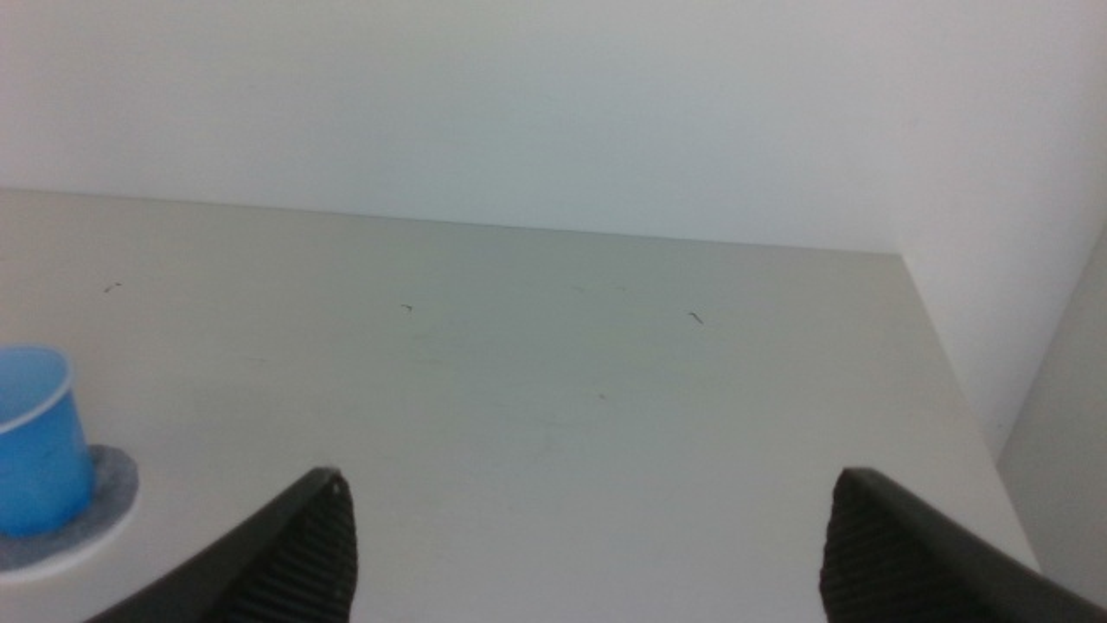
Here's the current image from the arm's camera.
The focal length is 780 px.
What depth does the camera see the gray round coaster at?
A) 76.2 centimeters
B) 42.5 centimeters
B) 42.5 centimeters
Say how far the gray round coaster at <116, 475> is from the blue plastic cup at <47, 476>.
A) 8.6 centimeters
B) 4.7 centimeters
B) 4.7 centimeters
